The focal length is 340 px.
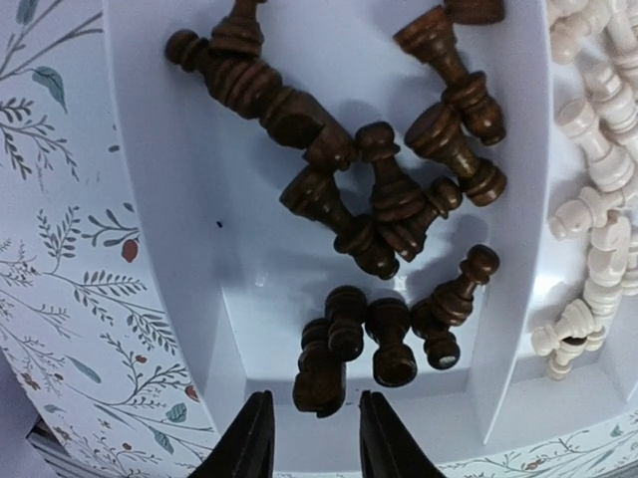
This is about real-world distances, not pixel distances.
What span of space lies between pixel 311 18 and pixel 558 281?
13.3cm

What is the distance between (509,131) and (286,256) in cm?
8.3

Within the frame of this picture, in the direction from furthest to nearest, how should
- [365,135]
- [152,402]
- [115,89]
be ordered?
[152,402], [365,135], [115,89]

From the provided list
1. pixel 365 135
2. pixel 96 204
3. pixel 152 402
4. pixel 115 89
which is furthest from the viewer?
pixel 152 402

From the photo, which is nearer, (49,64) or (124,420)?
(49,64)

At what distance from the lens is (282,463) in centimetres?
11.8

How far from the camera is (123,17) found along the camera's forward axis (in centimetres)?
6.2

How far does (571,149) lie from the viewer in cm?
9.3

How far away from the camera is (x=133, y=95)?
0.071 metres

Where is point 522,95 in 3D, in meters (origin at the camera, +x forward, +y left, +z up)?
(0.074, -0.055, 0.037)

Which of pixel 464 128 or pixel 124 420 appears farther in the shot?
pixel 124 420

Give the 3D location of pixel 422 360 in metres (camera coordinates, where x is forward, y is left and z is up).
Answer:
(0.131, -0.044, -0.053)

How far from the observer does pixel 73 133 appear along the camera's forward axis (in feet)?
0.346

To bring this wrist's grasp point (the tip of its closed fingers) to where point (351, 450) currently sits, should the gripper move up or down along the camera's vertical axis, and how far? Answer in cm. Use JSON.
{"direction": "down", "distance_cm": 3.9}

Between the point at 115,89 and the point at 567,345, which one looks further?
the point at 567,345

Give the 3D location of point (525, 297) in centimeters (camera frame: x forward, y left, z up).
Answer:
(8.4, -6.0, -1.8)

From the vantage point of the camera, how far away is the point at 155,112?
3.19 inches

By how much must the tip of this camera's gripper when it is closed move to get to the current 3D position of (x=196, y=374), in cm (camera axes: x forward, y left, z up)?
(0.1, 3.7, 0.8)

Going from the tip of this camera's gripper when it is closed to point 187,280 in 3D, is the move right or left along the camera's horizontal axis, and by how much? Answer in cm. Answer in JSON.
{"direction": "left", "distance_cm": 3.9}

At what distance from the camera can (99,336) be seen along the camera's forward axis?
143mm

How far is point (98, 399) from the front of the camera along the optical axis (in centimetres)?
16.6

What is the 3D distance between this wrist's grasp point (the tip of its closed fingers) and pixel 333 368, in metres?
0.013

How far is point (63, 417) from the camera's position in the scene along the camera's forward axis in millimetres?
185

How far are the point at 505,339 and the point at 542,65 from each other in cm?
8.3

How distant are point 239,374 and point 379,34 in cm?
13.6

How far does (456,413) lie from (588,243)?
9.1cm

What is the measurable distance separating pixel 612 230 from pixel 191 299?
0.146 m
